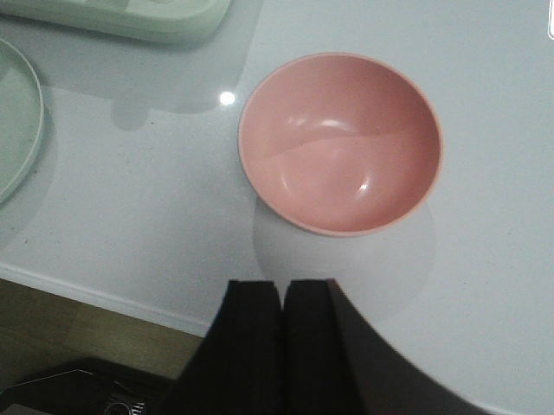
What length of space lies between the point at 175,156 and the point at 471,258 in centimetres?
23.8

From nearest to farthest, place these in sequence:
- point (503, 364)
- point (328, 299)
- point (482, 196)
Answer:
point (328, 299)
point (503, 364)
point (482, 196)

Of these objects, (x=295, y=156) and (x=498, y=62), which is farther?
(x=498, y=62)

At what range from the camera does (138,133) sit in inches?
13.65

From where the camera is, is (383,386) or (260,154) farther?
(260,154)

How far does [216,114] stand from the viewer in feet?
1.168

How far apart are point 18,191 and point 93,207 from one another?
5.9 centimetres

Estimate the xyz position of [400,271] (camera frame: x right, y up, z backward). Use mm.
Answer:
(92, -54, -311)

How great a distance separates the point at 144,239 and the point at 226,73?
158 mm

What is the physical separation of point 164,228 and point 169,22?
6.02 inches

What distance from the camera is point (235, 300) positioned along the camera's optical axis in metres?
0.101

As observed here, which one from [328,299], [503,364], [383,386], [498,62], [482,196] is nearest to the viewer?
[383,386]

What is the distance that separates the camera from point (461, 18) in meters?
0.394

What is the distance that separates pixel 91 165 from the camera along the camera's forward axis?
0.335m

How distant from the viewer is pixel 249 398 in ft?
0.235

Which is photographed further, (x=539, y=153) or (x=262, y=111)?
(x=539, y=153)

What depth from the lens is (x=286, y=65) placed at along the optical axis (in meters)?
0.305

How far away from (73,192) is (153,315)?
0.114 meters

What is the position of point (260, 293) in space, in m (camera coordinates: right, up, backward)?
(-0.003, -0.024, -0.104)

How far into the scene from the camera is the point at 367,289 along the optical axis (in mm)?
306

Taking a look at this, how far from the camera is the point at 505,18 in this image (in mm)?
394

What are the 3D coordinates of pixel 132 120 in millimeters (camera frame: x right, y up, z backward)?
(-116, 63, -351)

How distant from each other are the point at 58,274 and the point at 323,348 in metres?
0.275
